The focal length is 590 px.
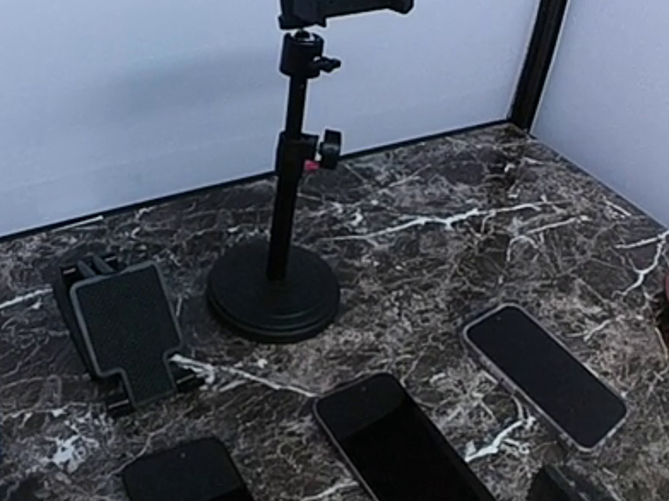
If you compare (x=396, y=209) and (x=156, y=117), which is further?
(x=396, y=209)

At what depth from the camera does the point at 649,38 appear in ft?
2.27

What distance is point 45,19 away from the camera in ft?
1.41

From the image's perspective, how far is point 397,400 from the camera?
416 millimetres

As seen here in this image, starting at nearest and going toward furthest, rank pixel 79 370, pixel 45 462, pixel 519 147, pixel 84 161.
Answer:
pixel 45 462, pixel 79 370, pixel 84 161, pixel 519 147

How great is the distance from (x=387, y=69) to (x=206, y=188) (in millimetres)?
265

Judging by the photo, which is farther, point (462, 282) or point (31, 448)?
point (462, 282)

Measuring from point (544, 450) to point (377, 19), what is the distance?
48.6 centimetres

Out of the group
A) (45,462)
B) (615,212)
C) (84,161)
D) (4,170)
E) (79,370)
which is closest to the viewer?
(45,462)

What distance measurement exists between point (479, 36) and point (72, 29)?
1.765ft

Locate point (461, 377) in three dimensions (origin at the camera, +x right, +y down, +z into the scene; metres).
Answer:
(0.101, 0.101, 0.455)

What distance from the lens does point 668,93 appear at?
697mm

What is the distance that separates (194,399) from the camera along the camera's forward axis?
0.40 m

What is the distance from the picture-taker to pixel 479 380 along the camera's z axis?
1.492 feet

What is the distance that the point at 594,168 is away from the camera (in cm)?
83.4

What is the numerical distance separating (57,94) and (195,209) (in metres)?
0.18

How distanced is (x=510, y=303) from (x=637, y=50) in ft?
1.49

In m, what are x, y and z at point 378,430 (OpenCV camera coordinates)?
(0.032, 0.124, 0.395)

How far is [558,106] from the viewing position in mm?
860

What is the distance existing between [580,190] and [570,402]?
0.37 m

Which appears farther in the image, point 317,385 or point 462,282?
point 462,282

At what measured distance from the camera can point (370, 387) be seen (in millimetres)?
421

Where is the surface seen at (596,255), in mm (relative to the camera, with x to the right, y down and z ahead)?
(291, 10, 610)
